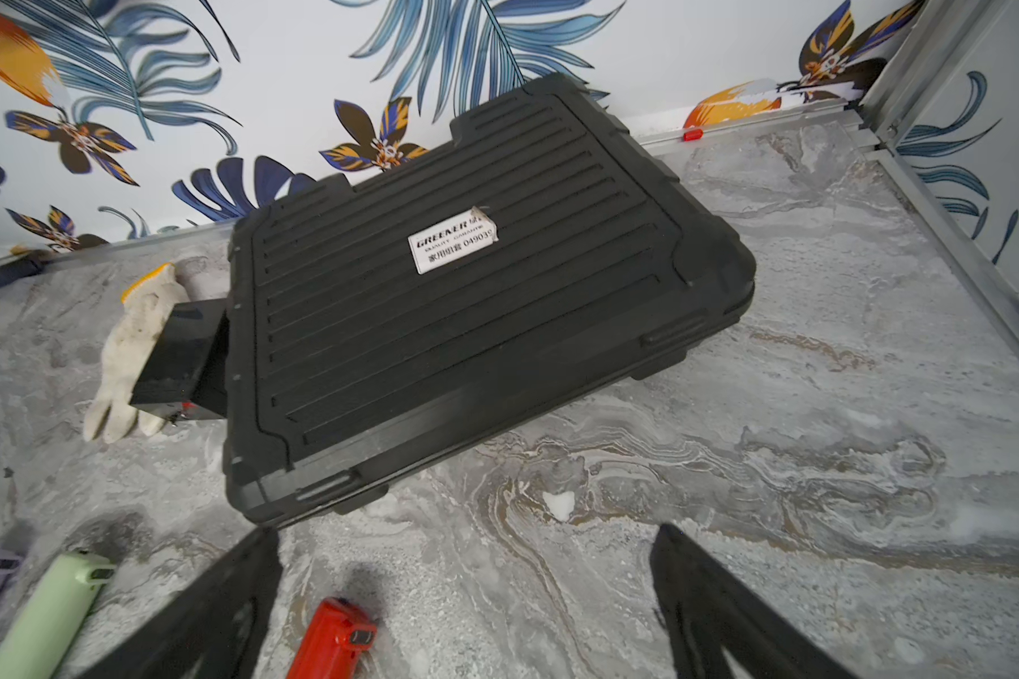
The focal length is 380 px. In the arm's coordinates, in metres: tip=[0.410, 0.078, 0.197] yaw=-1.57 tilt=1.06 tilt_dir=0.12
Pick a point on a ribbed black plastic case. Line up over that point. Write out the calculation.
Ribbed black plastic case: at (471, 352)
Going straight down, the gripper lands at: (529, 581)
Offset right in the image ≈ -0.021 m
Offset up in the image ≈ 0.114 m
Image right, in the arm's axes = (cos(yaw), sin(yaw)) = (cos(-1.57), sin(-1.57)) = (0.001, -1.000)
Image up, in the arm's axes = (-sin(yaw), cos(yaw)) = (1.000, 0.001)
Move = offset right · image right + offset up · image up = -0.021 · (0.001, -1.000) + 0.114 · (1.000, 0.001) = (0.114, 0.021) m
New position = tip + move = (0.410, 0.078) + (0.114, 0.021) = (0.524, 0.099) m
Length of the move = √(0.114² + 0.021²) = 0.116 m
Already lined up (within 0.02 m)? 0.116 ≥ 0.02, so no
